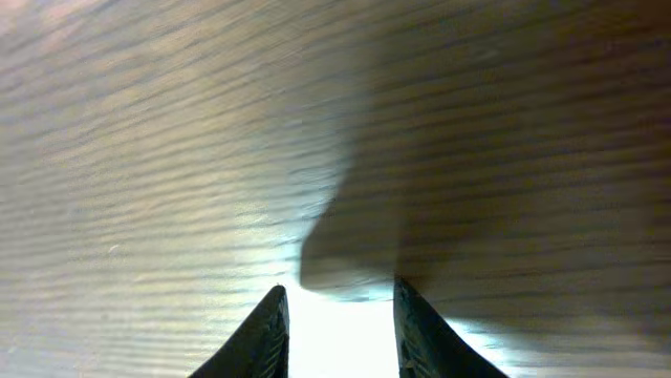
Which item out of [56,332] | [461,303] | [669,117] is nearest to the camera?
[669,117]

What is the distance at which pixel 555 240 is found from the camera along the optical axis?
0.081 metres

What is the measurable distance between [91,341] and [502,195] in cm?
16.8

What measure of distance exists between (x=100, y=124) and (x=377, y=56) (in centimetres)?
9.5

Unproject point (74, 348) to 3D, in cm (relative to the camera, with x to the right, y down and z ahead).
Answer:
(-11.2, 7.0, 14.7)

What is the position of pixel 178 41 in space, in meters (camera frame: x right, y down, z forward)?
(-0.045, -0.042, 0.098)

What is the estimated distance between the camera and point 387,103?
8.5 centimetres

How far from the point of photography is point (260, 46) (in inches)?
3.60

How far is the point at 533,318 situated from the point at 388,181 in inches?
2.02

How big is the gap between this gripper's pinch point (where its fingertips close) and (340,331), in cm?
1.4

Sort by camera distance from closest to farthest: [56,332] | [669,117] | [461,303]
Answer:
[669,117]
[461,303]
[56,332]

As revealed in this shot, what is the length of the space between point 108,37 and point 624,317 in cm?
16.2

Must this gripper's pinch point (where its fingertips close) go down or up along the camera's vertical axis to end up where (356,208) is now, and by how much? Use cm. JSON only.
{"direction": "up", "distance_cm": 2.9}

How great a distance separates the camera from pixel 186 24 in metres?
0.096

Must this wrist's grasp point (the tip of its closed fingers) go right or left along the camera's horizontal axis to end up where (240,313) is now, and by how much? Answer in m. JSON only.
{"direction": "left", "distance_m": 0.031}

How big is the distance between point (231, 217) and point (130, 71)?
0.055m

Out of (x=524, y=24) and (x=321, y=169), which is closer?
(x=524, y=24)

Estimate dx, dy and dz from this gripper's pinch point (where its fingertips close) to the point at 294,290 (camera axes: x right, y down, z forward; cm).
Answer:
(-1.2, -0.3, 1.2)

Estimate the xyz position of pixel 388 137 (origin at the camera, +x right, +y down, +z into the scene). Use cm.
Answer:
(1.4, -1.3, 8.7)

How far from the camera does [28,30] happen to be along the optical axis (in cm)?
11.4

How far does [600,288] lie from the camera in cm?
8.1

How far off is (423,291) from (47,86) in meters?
0.141

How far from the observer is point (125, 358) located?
0.139 meters

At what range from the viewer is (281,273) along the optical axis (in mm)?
106

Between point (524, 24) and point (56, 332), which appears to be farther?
point (56, 332)

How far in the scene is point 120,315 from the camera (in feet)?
0.437

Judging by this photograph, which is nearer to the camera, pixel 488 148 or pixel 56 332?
pixel 488 148
